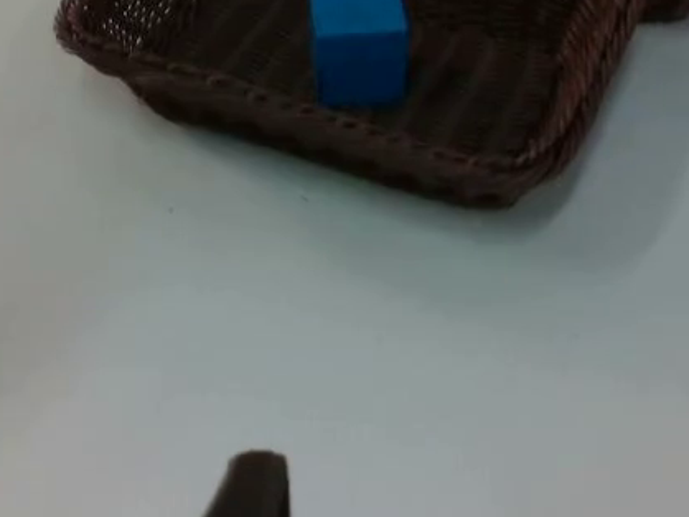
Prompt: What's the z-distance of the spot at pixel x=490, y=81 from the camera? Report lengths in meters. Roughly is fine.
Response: Roughly 0.58 meters

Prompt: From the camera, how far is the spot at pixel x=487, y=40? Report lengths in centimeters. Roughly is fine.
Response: Roughly 60 centimeters

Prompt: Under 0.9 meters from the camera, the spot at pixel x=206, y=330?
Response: Yes

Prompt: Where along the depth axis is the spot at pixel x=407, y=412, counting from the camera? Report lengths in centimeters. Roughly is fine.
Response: Roughly 45 centimeters

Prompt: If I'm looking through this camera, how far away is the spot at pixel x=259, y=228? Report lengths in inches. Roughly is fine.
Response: Roughly 21 inches

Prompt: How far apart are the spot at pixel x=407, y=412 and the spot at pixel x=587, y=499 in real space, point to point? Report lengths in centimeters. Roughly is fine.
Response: Roughly 8 centimeters

